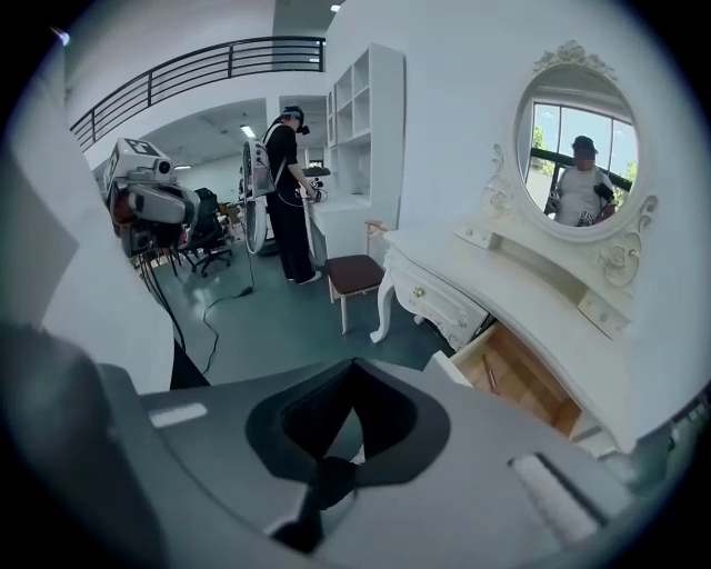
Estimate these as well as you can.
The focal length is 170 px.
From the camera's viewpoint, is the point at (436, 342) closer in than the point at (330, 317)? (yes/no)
yes
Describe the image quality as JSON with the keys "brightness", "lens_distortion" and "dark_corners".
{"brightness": "bright", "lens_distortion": "strong fisheye", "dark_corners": true}
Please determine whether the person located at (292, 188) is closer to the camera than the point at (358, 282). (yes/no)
no
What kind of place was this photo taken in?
It is a bright indoor room with white walls, a grey-green floor and a railing on an upper level.
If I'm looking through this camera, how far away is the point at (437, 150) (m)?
0.758m
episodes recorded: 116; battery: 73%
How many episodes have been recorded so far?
116 episodes
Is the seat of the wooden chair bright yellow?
No, the chair's seat is dark brown.
